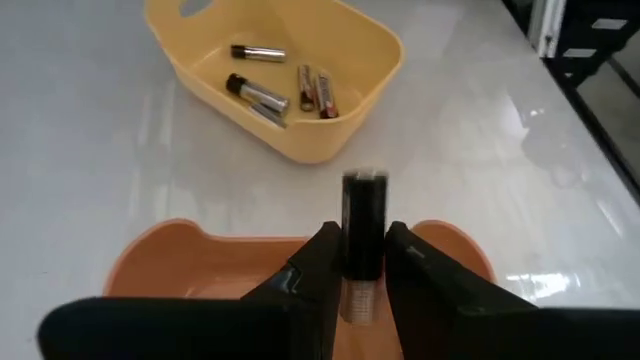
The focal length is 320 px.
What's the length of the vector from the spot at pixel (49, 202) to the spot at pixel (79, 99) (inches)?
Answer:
3.3
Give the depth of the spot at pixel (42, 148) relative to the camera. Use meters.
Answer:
0.211
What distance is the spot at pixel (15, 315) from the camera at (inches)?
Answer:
6.5
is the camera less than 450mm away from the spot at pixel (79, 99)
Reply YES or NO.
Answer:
YES
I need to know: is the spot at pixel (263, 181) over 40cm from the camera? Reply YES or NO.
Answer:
NO
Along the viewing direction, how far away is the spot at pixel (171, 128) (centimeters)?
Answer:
23.2
